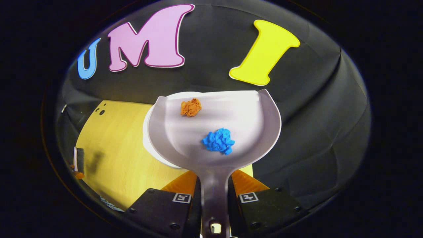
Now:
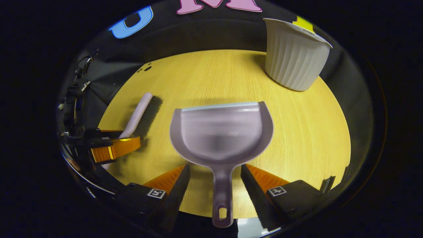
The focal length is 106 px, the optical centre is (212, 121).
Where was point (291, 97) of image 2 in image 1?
hidden
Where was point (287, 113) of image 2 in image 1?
hidden
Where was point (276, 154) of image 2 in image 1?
hidden
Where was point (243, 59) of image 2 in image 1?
hidden
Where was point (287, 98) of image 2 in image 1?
hidden
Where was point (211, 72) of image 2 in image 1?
hidden
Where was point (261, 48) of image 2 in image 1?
hidden
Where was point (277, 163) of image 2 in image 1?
hidden
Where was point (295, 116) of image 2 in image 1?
hidden
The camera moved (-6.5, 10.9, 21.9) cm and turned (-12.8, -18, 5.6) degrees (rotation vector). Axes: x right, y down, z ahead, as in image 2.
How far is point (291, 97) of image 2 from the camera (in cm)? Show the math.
In image 1: hidden, so can't triangulate
Depth: about 20.6 cm
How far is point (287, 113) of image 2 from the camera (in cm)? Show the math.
In image 1: hidden, so can't triangulate
Depth: about 18.9 cm
